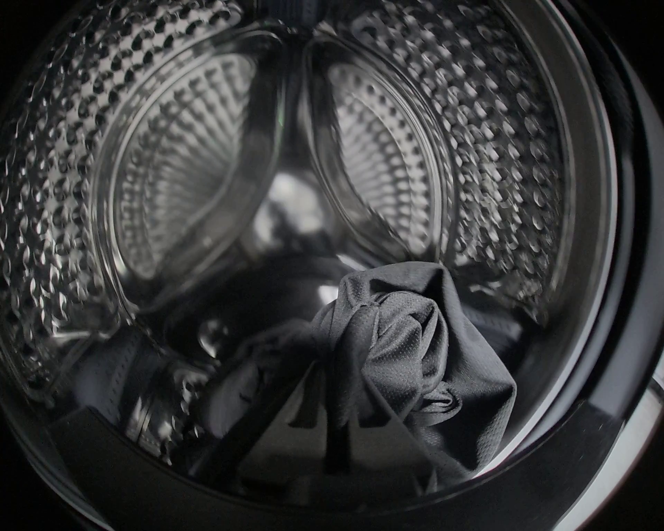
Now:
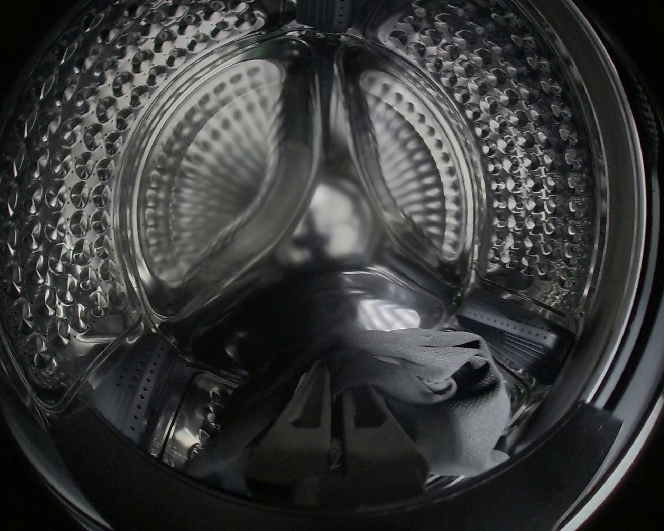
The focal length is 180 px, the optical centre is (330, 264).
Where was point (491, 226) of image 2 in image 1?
[459, 218]
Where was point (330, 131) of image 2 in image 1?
[297, 124]
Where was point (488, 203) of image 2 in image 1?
[456, 196]
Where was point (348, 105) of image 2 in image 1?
[311, 99]
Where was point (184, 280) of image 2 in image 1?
[156, 271]
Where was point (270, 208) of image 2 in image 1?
[234, 199]
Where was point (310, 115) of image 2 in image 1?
[276, 110]
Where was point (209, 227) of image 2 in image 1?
[183, 218]
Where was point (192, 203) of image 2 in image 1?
[167, 195]
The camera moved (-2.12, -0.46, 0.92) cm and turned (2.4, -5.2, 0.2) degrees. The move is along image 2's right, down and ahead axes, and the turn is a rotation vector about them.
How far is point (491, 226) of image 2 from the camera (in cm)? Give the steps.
Match in image 1: (459, 218)
Lens distortion: too large to triangulate
Depth by eye ~ 20.4 cm
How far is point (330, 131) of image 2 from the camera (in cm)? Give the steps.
Match in image 1: (297, 124)
Lens distortion: too large to triangulate
Depth by eye ~ 14.0 cm
